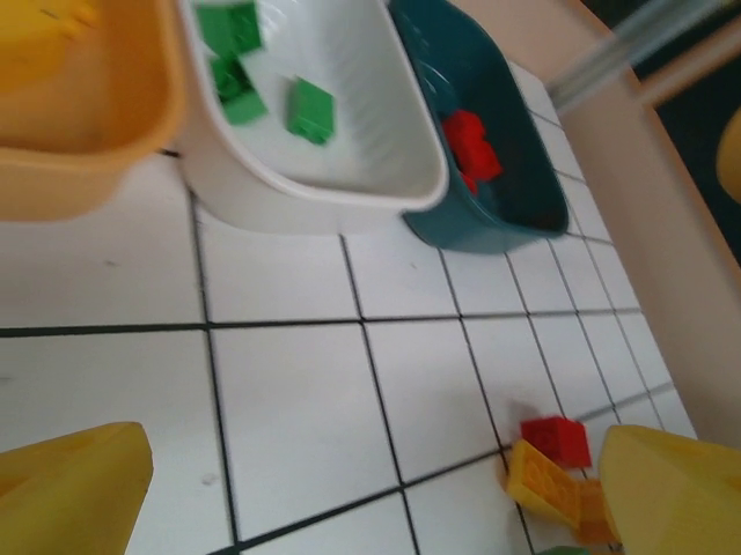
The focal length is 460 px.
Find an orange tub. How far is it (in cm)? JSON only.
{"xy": [78, 124], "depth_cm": 21.8}
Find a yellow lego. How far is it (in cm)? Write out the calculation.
Pixel: (538, 485)
Endpoints: (527, 508), (560, 467)
Size in the image = √((560 - 527)² + (508 - 467)²) = 53 px
Real size ≈ 3.6 cm
Depth = focal length · real size / size in the image = 460 · 3.6 / 53 = 31.2 cm
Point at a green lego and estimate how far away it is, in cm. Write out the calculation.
Pixel: (309, 103)
Endpoints: (310, 83), (310, 141)
Size in the image = 141 - 83 = 58 px
Real size ≈ 4.2 cm
Depth = focal length · real size / size in the image = 460 · 4.2 / 58 = 33.3 cm
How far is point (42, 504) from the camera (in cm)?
6.5
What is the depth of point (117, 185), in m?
0.197
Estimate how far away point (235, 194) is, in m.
0.226
